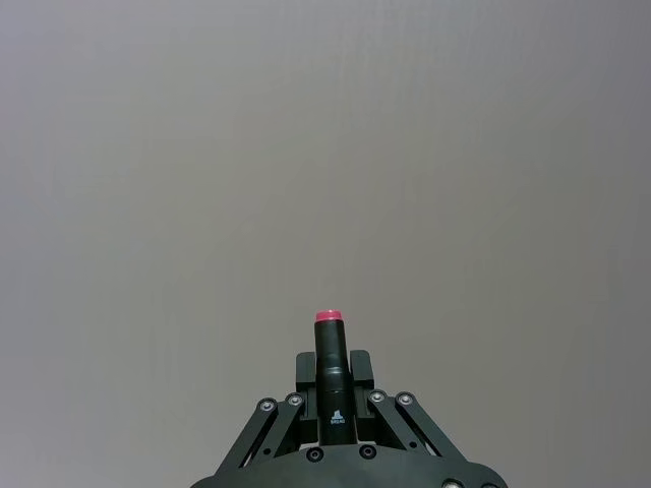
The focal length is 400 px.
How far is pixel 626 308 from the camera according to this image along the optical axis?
0.232 m

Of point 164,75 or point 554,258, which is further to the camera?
point 164,75

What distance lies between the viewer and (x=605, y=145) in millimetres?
220

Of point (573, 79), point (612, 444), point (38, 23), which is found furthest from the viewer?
point (38, 23)

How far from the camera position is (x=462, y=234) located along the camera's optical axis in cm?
24.6

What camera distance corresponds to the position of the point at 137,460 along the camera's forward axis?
1.125 feet

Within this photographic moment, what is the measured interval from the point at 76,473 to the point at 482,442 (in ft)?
1.162

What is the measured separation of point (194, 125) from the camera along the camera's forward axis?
0.279 meters

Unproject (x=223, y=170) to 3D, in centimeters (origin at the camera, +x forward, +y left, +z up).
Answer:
(27.9, 7.0, 5.2)

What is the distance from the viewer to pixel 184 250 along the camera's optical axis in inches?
11.71

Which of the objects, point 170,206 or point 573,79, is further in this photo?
point 170,206

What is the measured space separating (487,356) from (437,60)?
0.606 ft

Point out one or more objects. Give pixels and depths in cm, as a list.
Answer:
- pen (329,345): 15.3 cm

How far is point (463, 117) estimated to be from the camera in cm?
23.5

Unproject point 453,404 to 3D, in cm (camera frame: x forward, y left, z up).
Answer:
(26.5, -8.7, -10.6)

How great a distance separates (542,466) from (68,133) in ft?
1.347

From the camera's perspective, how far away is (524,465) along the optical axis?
0.260m

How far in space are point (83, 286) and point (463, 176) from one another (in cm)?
30.2
